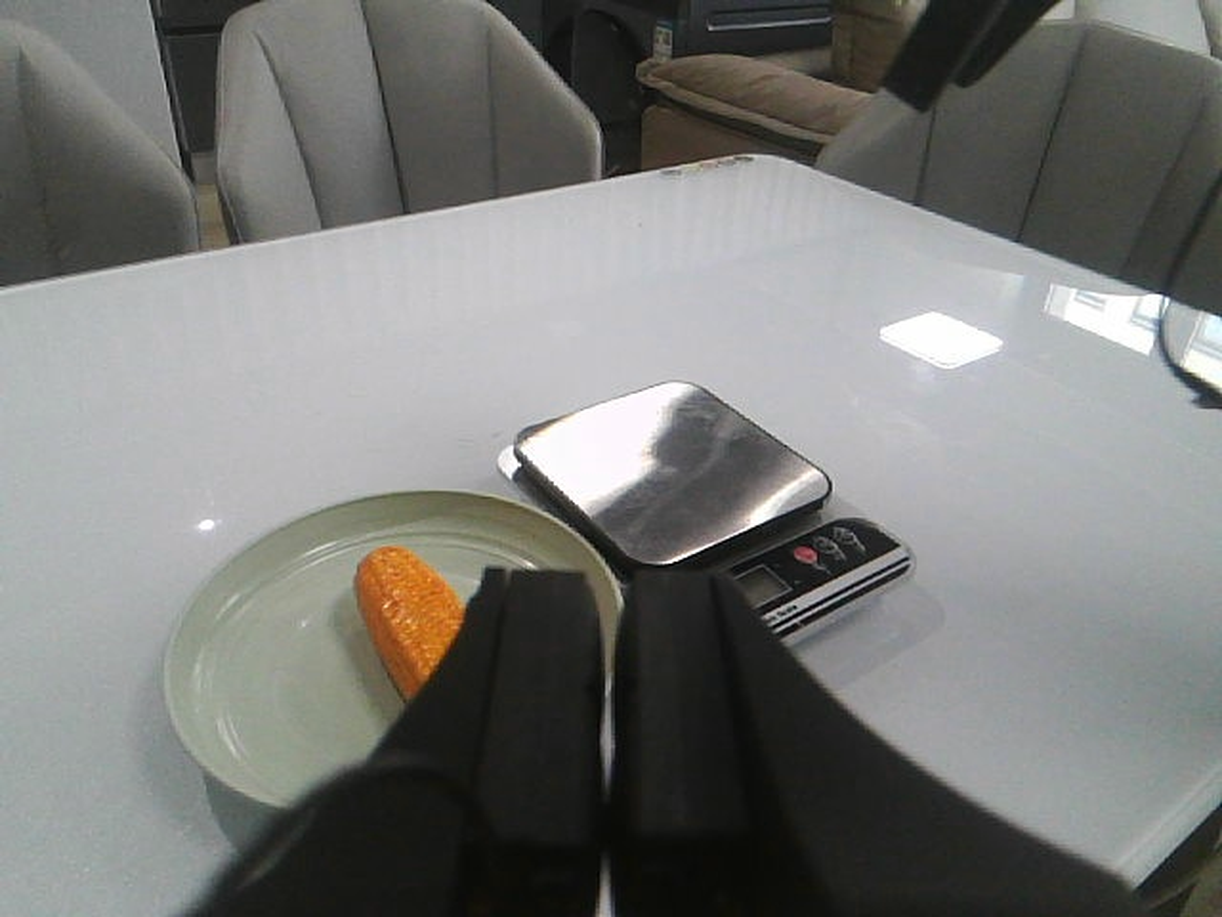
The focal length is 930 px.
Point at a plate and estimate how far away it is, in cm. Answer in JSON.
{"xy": [281, 696], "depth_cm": 40.3}
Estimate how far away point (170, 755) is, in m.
0.385
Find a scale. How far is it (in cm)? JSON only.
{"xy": [659, 472], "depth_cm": 50.5}
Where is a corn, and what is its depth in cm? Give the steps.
Location: (409, 606)
Endpoints: (371, 634), (454, 592)
Size in pixels = sqrt((454 - 371)**2 + (634 - 592)**2) = 93 px
Real size ~ 3.9 cm
Depth = focal length * real size / size in pixels = 930 * 3.9 / 93 = 39.0 cm
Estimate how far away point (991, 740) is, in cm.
41.2
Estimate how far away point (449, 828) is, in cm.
6.6
